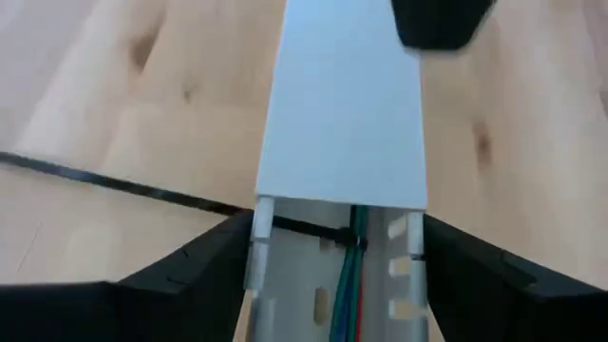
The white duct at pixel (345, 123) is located 4 centimeters from the end effector's fingertips.
